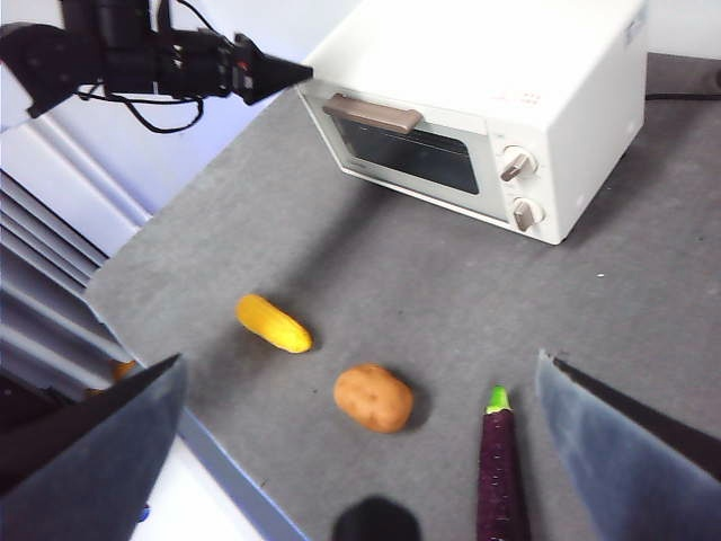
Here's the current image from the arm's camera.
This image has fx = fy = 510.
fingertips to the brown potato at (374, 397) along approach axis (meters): 0.323
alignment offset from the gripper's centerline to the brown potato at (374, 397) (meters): right by 0.006, down by 0.239
